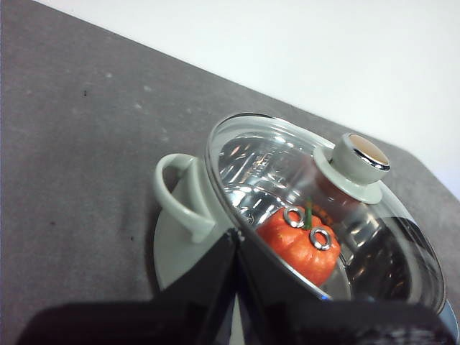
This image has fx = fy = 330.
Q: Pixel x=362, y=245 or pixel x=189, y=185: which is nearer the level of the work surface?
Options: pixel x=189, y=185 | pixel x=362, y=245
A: pixel x=362, y=245
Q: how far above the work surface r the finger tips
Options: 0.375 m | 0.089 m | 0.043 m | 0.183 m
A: 0.183 m
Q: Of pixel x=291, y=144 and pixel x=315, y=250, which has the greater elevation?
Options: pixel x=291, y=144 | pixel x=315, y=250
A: pixel x=291, y=144
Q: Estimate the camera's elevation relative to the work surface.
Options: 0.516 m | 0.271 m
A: 0.271 m
